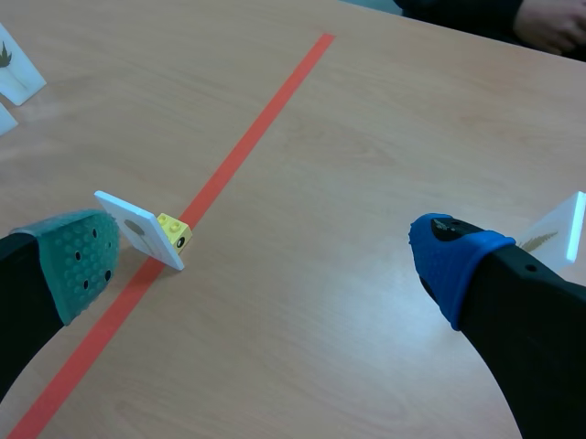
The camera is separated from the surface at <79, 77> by 48.1 cm.
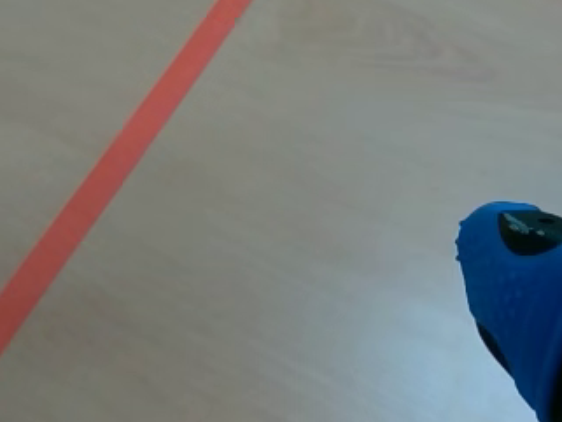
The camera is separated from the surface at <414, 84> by 40.0 cm.
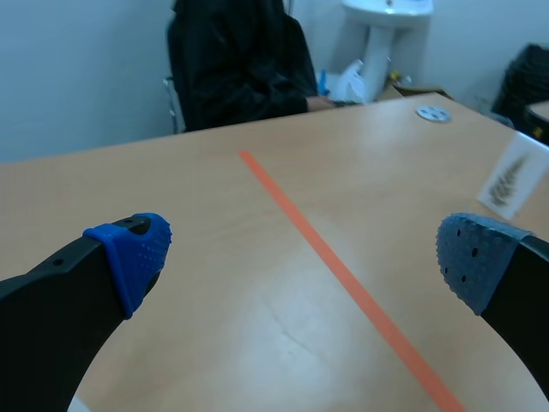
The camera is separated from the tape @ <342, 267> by 39.5 cm.
